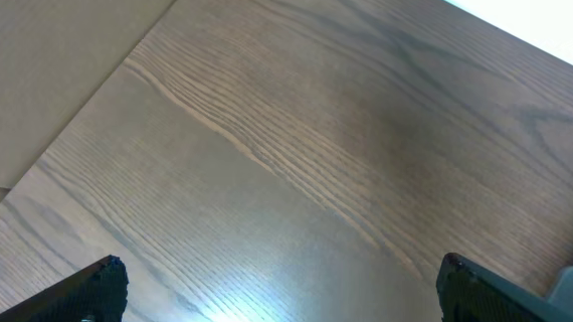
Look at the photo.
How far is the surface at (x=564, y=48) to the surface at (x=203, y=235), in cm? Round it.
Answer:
The distance is about 54 cm.
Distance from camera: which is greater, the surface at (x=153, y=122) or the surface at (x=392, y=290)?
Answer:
The surface at (x=153, y=122).
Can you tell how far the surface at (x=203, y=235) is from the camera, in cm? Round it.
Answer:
42 cm.
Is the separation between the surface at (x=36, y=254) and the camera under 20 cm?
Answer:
nope
